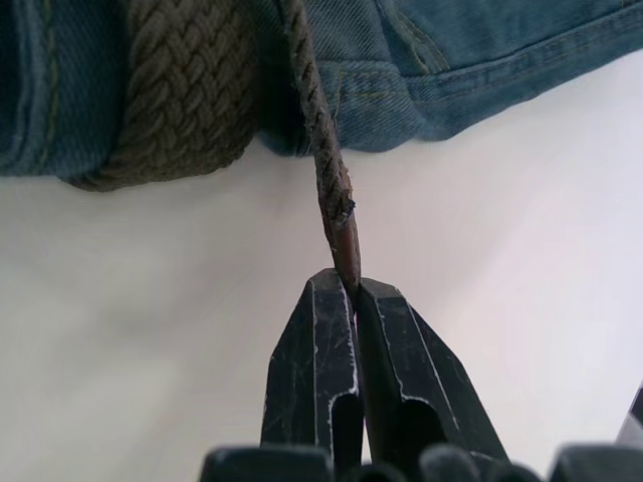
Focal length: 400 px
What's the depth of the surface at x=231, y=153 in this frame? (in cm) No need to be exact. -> ~10 centimeters
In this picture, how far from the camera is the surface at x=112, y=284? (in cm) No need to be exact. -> ~10 centimeters
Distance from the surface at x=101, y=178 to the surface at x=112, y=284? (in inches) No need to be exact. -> ~1 inch
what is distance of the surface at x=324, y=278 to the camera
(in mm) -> ~89 millimeters
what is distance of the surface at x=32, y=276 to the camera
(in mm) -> ~91 millimeters
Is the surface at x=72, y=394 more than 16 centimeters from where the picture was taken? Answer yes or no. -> No
